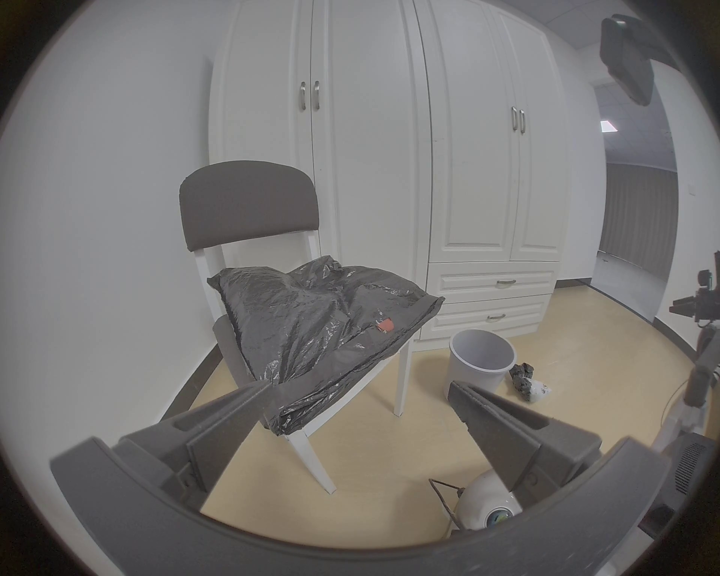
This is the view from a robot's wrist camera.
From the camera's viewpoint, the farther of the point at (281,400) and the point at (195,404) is the point at (195,404).
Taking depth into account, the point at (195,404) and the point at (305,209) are 903 millimeters apart.
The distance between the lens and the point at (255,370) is 191 millimeters.
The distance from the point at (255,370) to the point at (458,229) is 745 millimeters.
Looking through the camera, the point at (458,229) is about 665 millimeters away.
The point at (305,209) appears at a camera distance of 551 millimeters.
